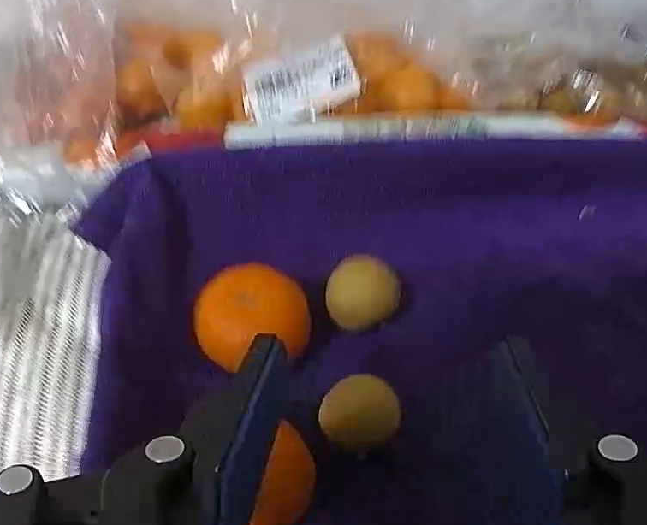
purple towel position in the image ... column 485, row 237
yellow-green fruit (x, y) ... column 359, row 412
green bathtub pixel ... No green bathtub in view
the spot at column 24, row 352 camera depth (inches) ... 7.7
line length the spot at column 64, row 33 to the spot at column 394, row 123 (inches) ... 7.0
